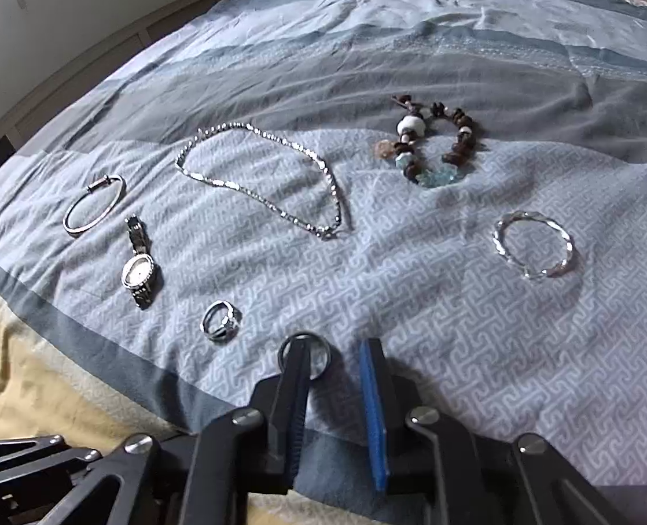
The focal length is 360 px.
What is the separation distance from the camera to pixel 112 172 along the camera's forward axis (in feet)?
0.946

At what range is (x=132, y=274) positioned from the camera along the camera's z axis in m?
0.189

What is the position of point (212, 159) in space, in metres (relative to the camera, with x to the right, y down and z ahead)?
(-0.082, -0.074, 0.243)

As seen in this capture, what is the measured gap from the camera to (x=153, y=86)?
1.454 feet

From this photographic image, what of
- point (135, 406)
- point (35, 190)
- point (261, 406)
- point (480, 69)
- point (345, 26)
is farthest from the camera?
point (345, 26)

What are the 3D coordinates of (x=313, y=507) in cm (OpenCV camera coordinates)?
(-0.4, 8.0, 9.6)

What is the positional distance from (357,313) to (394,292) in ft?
0.057

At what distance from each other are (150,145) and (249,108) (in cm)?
10.3

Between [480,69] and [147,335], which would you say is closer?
[147,335]

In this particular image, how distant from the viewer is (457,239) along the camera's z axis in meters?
0.151

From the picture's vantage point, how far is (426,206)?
167mm

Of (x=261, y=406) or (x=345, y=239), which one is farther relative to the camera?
(x=345, y=239)

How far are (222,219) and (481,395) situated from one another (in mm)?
159

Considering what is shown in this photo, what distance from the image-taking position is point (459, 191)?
0.169m

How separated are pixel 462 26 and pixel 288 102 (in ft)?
0.856

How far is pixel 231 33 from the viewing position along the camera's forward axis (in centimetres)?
55.5

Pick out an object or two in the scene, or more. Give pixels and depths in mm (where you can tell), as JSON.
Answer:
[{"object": "patterned ring", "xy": [221, 321]}, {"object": "beaded bracelet", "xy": [411, 124]}, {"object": "bangle", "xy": [94, 203]}, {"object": "grey patterned bedspread", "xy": [457, 329], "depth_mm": 125}, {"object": "small plain ring", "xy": [321, 350]}, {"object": "watch", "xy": [140, 272], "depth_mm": 188}]

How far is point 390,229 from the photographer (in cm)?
16.3
